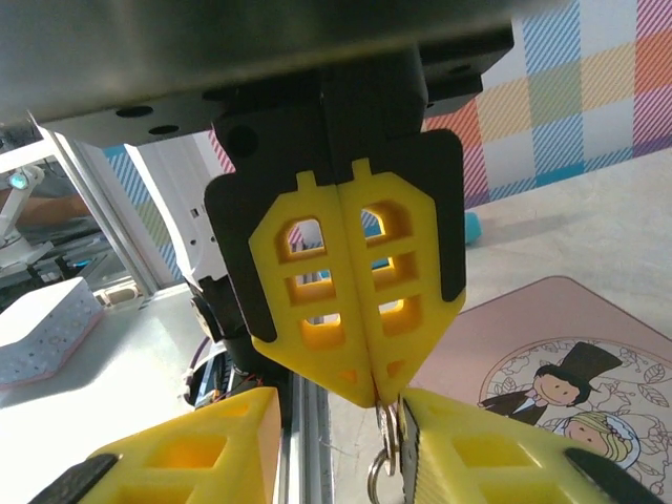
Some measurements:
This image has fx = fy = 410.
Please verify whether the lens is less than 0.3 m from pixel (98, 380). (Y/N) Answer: N
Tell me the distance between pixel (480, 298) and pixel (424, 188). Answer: Measured point to point, pixel (480, 298) and pixel (424, 188) are 0.426 m apart.
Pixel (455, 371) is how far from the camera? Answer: In camera coordinates, pixel (455, 371) has a depth of 0.285 m.
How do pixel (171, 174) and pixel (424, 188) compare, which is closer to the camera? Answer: Between pixel (424, 188) and pixel (171, 174), the nearer to the camera turns out to be pixel (424, 188).
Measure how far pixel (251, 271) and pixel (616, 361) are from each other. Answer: The segment joining pixel (251, 271) and pixel (616, 361) has a length of 0.260 m.
